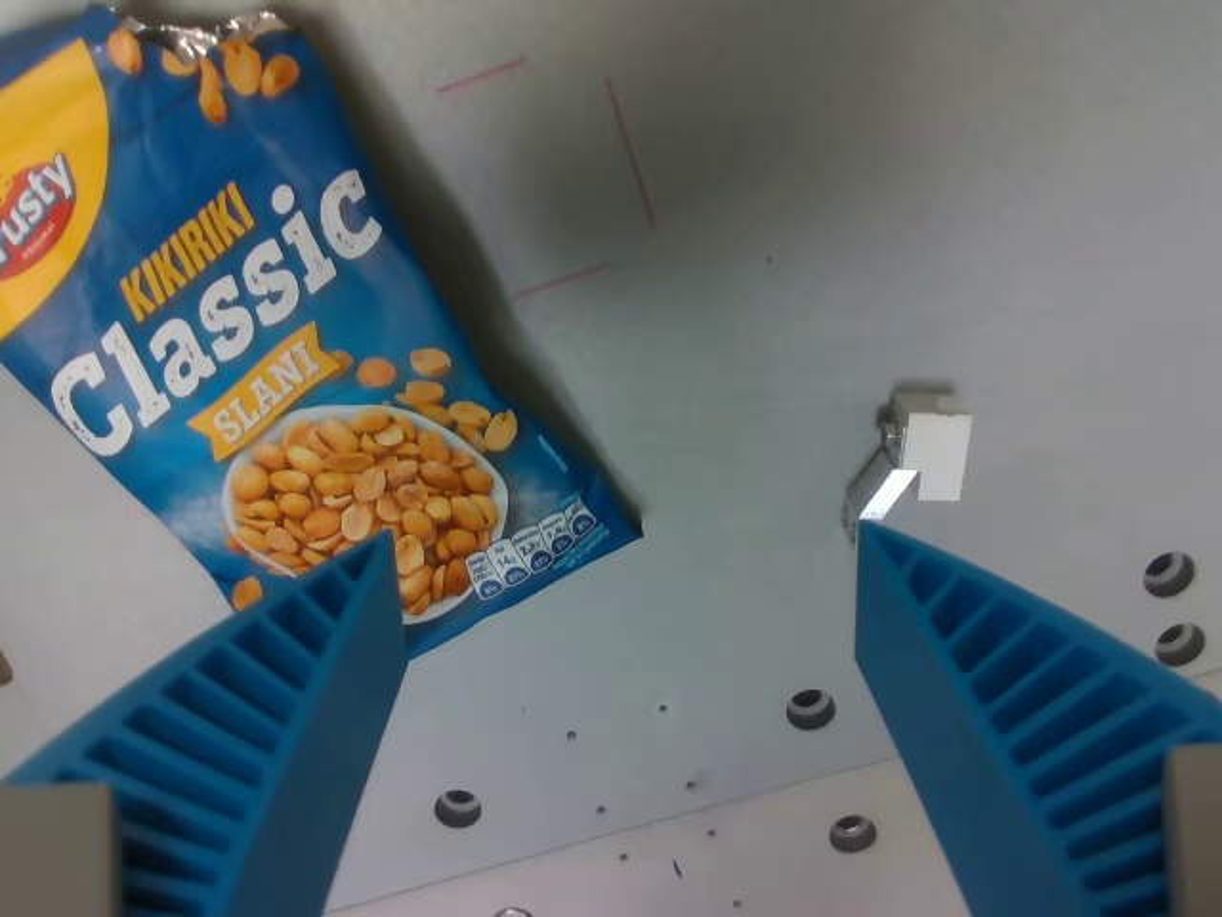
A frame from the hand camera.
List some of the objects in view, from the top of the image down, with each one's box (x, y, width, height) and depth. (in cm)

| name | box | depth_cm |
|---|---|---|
| blue peanut snack bag | [0, 8, 638, 643] | 33.7 |
| small white metal bracket | [842, 390, 130, 154] | 37.5 |

